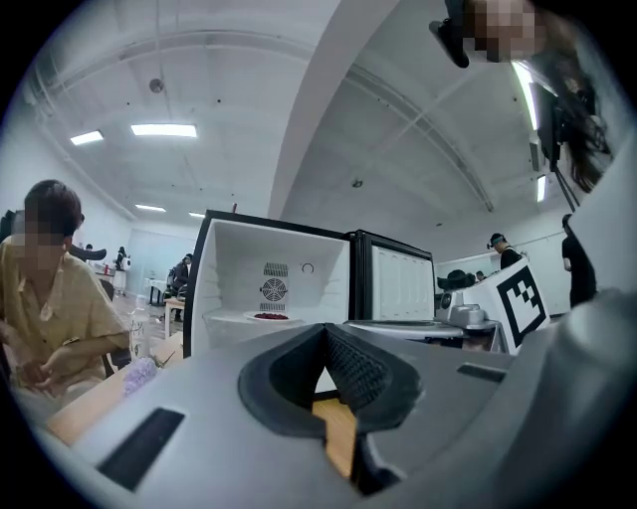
[request] Hey, which is nearer the camera, the spot at pixel <348, 192> or the spot at pixel <350, 346>?
[reply] the spot at pixel <350, 346>
[request] Under 8.7 metres from the camera, the spot at pixel <440, 208>?
[reply] yes
[request] Is the spot at pixel <420, 149> nearer to the point the photo was taken from than the spot at pixel <353, 210>?
[reply] yes
[request] Determine whether the spot at pixel <430, 336> is positioned at a distance of less than 0.15 metres from the camera.
[reply] yes
[request] What distance separates the spot at pixel <324, 318> from the camera in metres? Round it.
[reply] around 0.5 metres
